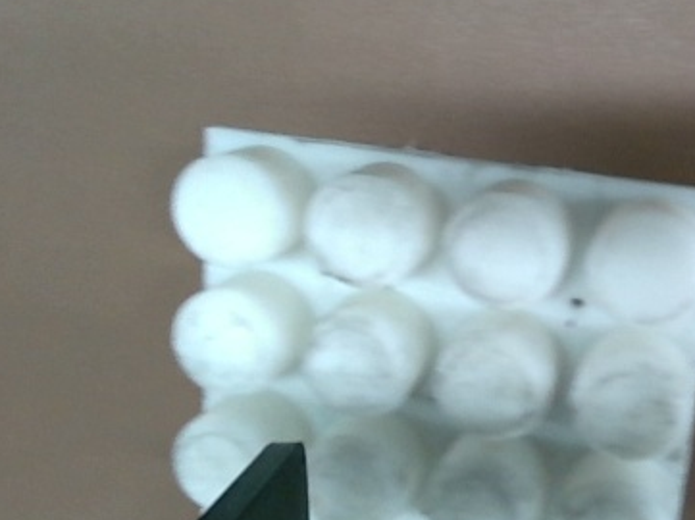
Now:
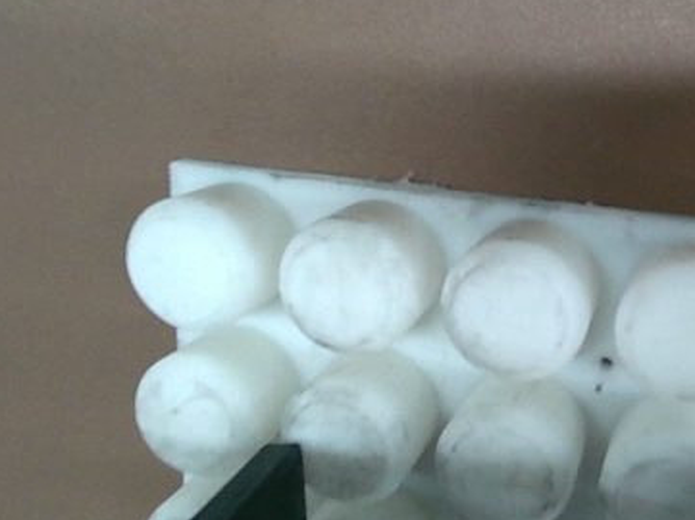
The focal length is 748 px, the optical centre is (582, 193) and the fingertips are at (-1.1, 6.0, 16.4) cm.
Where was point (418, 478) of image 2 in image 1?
[414, 402]
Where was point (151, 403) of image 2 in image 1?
[188, 330]
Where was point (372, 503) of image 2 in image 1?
[379, 416]
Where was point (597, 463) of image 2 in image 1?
[568, 381]
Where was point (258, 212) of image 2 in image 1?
[287, 170]
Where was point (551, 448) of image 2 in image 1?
[532, 366]
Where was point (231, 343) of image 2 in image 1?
[260, 283]
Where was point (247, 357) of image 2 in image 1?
[273, 295]
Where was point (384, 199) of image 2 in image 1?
[394, 162]
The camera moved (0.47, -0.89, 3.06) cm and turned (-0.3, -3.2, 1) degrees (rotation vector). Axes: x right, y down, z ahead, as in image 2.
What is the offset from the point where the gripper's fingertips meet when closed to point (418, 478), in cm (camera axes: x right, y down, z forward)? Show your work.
Same point in image 1: (414, 402)
Lens distortion: small
Corrected for the turn = (414, 402) rotated by (0.3, 3.2, -1) degrees = (461, 398)
Disparity in y = 398 - 478 = -80 px
Pixels from centre = 398 - 193 = 205 px
Depth = (focal length * move down - pixels from centre * move ahead) / disparity = (748 * (-0.89) - 205 * 3.06) / (-80) = (-665.72 - 627.3) / (-80) = -1293.02 / (-80) = 16.2 cm
Right of the camera = (x - centre x) * depth / focal length = (418 - 582) * 16.2 / 748 = -3.6 cm
Down from the camera = (y - centre y) * depth / focal length = (478 - 193) * 16.2 / 748 = 6.2 cm
From the fingertips = (right, down, depth) - fingertips = (-3.6, 6.2, 16.2) - (-1.1, 6.0, 16.4) = (-2.5, 0.2, -0.2) cm
Would the fingertips close on that exact spot? maybe
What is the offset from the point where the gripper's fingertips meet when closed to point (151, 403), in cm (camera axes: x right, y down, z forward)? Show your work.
Same point in image 1: (188, 330)
Lens distortion: small
Corrected for the turn = (188, 330) rotated by (0.3, 3.2, -1) degrees = (243, 329)
Disparity in x = 243 - 151 = 92 px
Pixels from centre = 243 - 582 = -339 px
Depth = (focal length * move right - pixels from centre * move ahead) / disparity = (748 * 0.47 - (-339) * 3.06) / 92 = (351.56 - (-1037.34)) / 92 = 1388.9 / 92 = 15.1 cm
Right of the camera = (x - centre x) * depth / focal length = (151 - 582) * 15.1 / 748 = -8.7 cm
Down from the camera = (y - centre y) * depth / focal length = (403 - 193) * 15.1 / 748 = 4.2 cm
From the fingertips = (right, down, depth) - fingertips = (-8.7, 4.2, 15.1) - (-1.1, 6.0, 16.4) = (-7.6, -1.8, -1.3) cm
Would the fingertips close on that exact spot? no
